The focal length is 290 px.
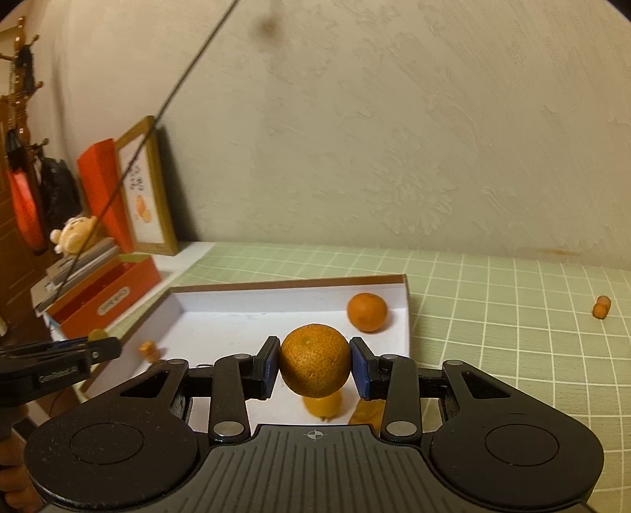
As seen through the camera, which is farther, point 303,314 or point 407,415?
point 303,314

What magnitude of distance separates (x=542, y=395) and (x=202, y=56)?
71.6 centimetres

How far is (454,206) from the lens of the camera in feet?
1.26

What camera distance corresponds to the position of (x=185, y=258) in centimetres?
61.9

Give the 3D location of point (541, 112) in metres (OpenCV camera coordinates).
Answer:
(0.287, -0.203, 0.249)

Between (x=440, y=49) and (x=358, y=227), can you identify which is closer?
(x=440, y=49)

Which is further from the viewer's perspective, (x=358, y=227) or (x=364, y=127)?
(x=358, y=227)

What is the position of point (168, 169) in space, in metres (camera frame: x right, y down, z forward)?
(-0.367, -0.258, 0.644)

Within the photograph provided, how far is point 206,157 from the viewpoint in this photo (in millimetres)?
566

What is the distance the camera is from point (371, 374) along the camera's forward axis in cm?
9.7

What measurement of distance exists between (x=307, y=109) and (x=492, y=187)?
29.9cm

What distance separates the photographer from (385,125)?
0.37m

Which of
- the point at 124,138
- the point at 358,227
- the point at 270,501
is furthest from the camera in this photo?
the point at 124,138

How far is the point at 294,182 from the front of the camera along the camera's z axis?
499mm

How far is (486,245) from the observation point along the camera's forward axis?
387mm

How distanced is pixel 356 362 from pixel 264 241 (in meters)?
0.52

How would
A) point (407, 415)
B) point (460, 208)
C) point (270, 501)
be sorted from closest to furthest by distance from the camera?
1. point (270, 501)
2. point (407, 415)
3. point (460, 208)

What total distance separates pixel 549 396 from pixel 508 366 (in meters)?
0.05

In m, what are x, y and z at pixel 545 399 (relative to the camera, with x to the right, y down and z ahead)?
(0.192, 0.106, 0.173)

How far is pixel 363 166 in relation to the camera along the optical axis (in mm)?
424

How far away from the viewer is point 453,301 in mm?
311

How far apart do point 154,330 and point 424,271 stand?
0.38 metres

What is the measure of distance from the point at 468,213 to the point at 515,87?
7.79 inches
